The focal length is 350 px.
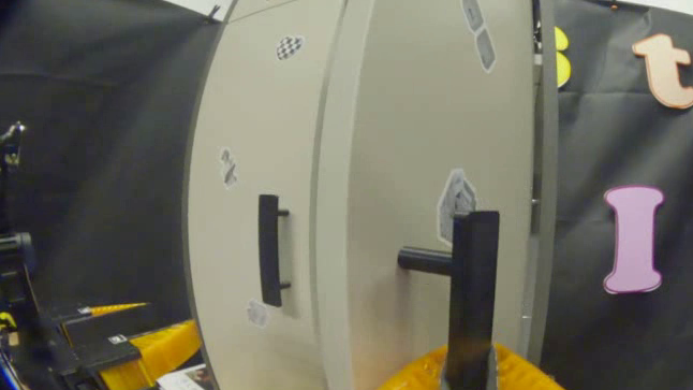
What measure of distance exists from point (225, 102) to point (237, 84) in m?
0.033

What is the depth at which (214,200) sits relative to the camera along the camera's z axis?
1.534 feet

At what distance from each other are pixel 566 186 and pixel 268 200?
2.261 ft

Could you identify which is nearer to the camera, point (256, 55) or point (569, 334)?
point (256, 55)

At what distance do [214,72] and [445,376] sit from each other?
55.2 cm

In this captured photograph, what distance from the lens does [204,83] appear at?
1.651ft

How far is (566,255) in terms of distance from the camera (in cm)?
68.4

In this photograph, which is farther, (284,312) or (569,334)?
(569,334)

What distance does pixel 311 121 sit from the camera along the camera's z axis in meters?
0.403

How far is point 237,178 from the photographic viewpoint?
44.6cm

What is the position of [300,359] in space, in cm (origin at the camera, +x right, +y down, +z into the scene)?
(-7.6, 23.4, 40.0)

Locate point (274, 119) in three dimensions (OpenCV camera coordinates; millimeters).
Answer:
(-97, -106, 425)

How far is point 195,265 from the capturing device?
0.490 meters

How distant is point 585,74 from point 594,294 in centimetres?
66.4

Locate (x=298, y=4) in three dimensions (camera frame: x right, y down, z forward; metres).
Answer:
(-0.098, -0.312, 0.438)

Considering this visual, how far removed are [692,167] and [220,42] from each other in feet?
3.405

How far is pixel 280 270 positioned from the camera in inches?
15.98

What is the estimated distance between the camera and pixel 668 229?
1.730ft

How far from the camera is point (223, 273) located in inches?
18.02

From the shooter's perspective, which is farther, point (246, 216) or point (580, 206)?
point (580, 206)

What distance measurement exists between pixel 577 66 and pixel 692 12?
1.695 ft
